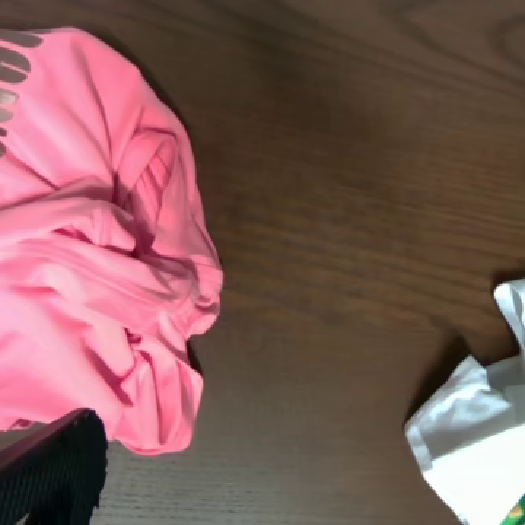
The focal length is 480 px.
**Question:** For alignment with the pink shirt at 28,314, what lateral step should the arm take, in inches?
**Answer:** left 5.9 inches

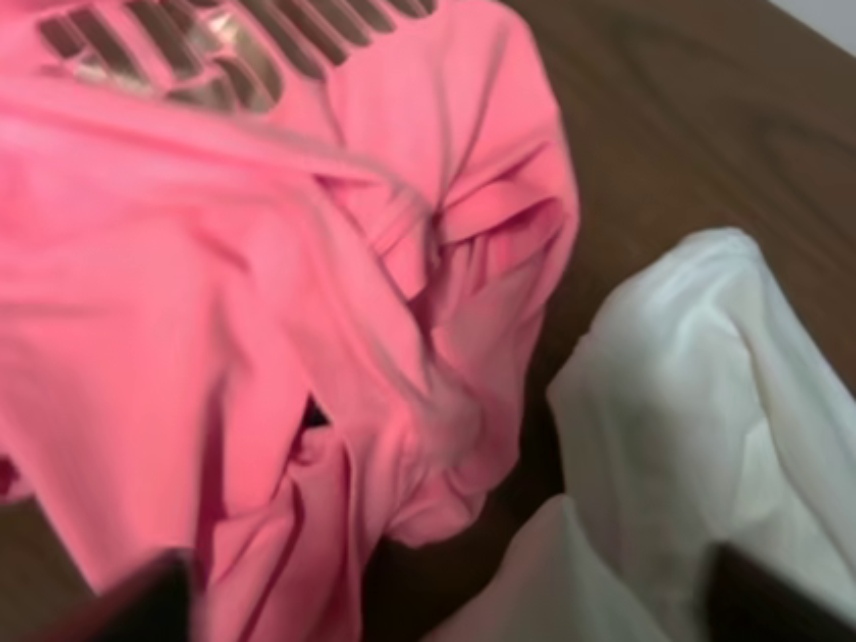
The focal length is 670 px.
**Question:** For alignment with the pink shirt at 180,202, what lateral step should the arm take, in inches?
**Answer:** left 2.7 inches

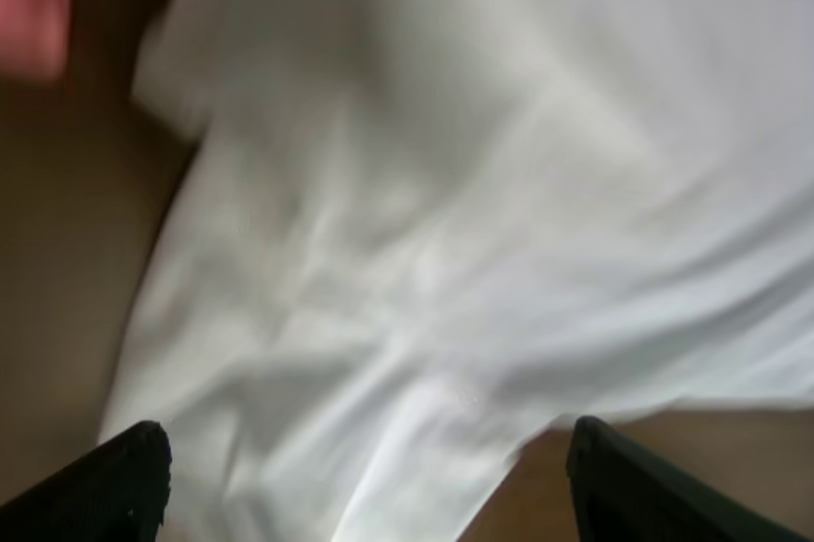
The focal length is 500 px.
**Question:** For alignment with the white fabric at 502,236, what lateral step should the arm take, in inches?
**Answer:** right 2.5 inches

